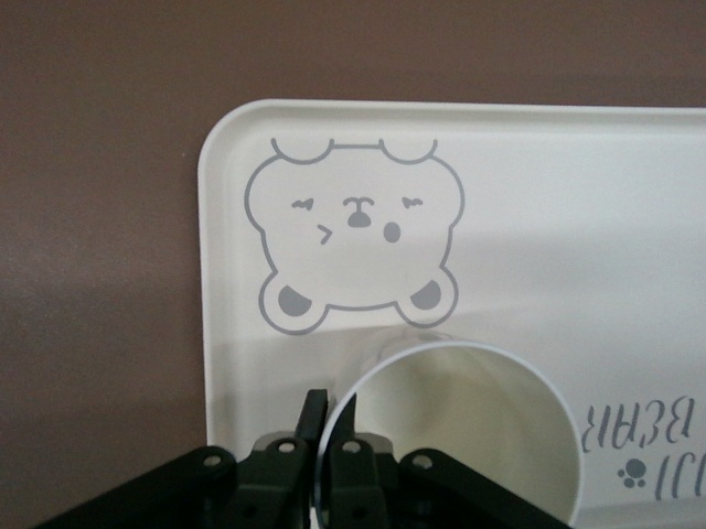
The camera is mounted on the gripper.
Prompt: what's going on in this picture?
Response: a black gripper is holding the rim of a white cup over a white tray with an upside-down cartoon bear on it, all on a brown surface.

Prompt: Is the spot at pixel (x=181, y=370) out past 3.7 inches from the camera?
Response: yes

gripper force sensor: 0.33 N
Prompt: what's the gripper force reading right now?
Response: the gripper force sensor reads 0.33 N.

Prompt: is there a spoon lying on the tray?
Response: no, there's no spoon on the tray.

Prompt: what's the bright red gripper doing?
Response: the gripper is actually black, and its fingers are at the rim of the cup.

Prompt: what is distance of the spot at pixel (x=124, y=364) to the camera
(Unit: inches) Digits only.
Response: 7.4

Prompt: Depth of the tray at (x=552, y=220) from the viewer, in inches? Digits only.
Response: 8.4

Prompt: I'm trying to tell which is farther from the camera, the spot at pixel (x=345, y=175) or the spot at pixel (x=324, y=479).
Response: spot at pixel (x=345, y=175)

